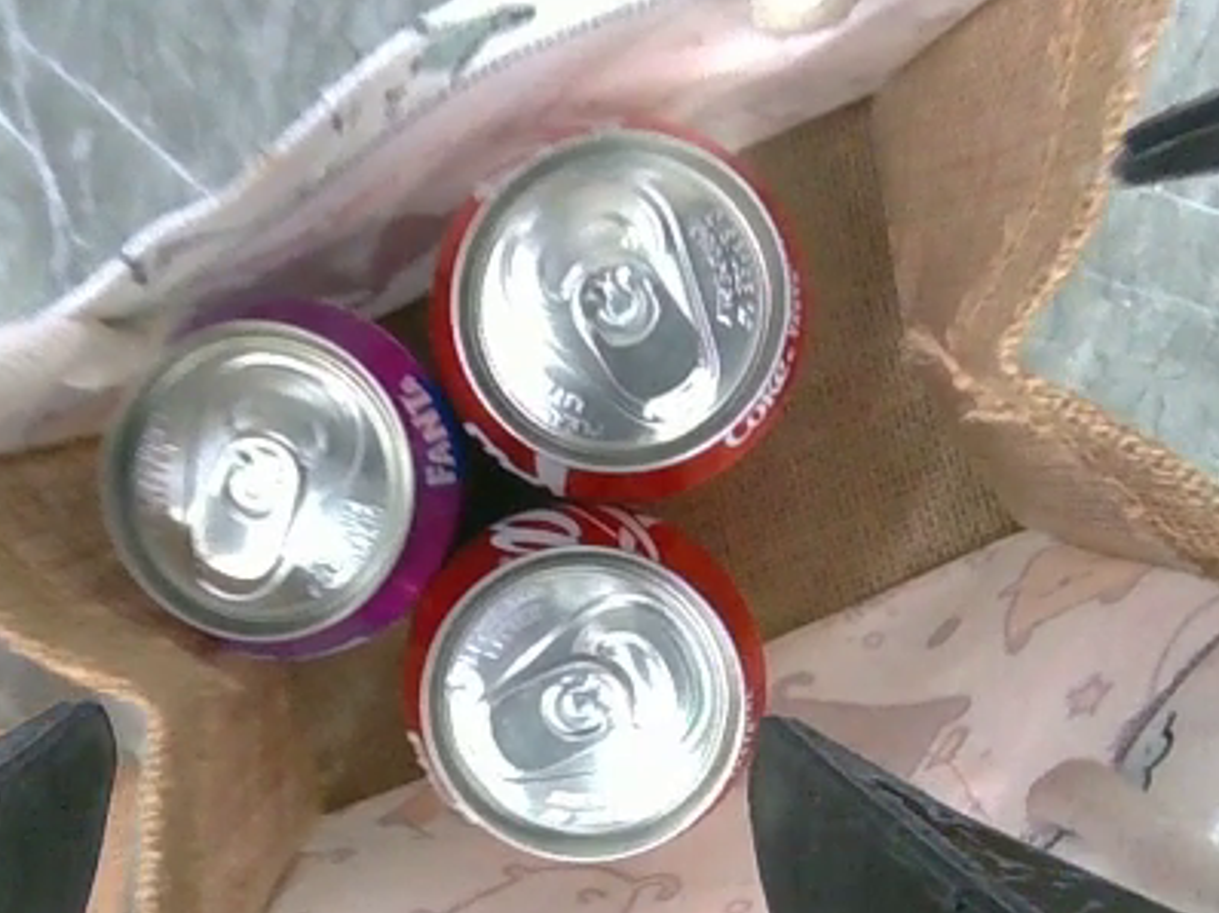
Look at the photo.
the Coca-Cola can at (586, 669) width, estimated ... 0.061 meters.
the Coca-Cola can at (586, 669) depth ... 0.200 meters.
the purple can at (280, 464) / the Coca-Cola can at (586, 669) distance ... 0.062 meters.
